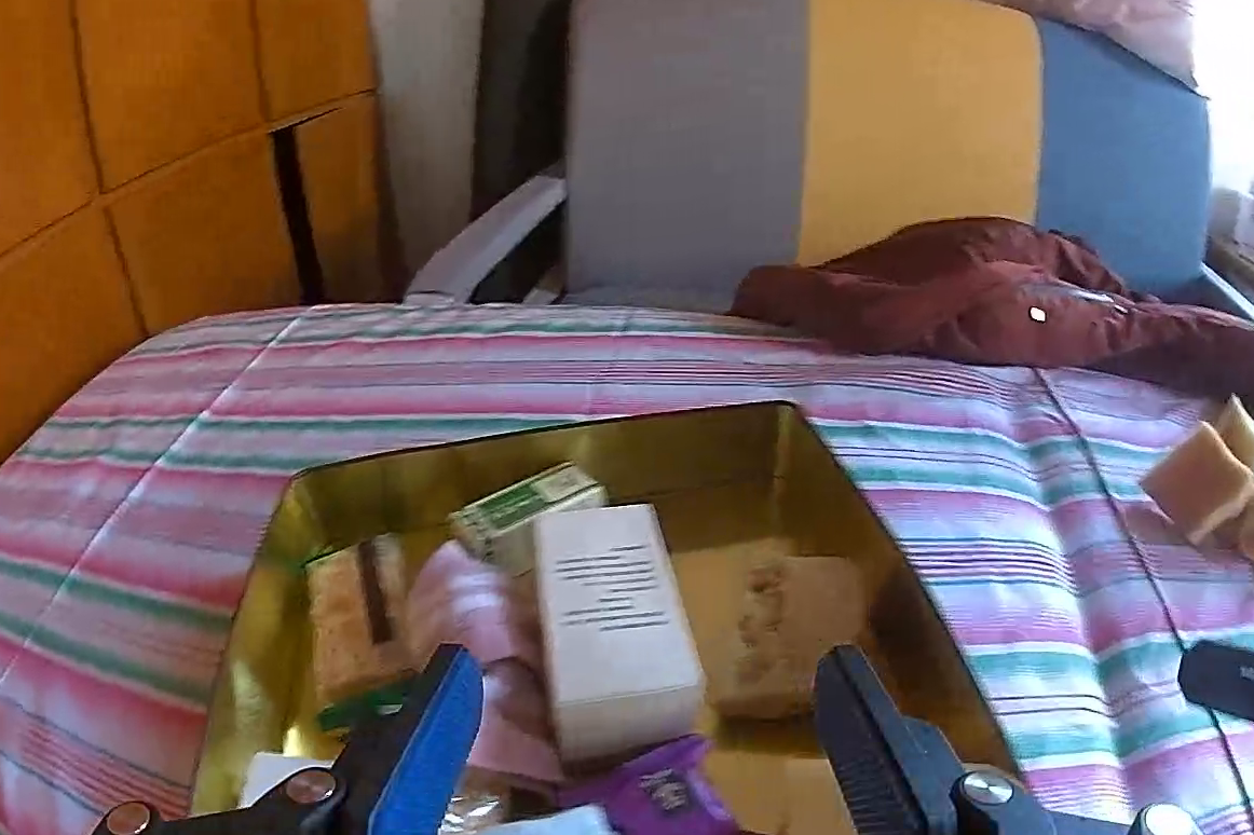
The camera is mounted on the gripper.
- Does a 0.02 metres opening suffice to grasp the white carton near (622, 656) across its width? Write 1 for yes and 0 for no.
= 0
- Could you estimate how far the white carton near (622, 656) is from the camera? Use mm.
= 221
